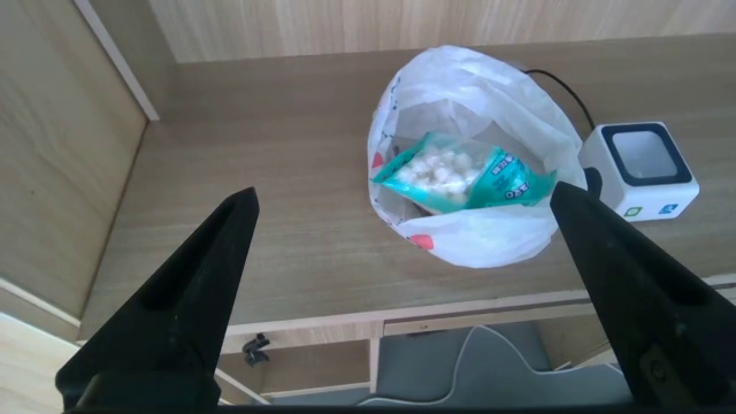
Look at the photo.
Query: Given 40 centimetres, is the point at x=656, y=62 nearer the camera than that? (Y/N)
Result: N
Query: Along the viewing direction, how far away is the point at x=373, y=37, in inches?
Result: 24.8 inches, roughly.
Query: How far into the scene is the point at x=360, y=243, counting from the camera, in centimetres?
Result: Somewhere near 44.7 centimetres.
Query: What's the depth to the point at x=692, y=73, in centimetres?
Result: 64.4 centimetres, roughly.
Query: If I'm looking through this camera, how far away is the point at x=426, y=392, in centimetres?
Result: 101.0 centimetres, roughly.
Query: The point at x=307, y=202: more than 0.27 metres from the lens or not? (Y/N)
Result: Y
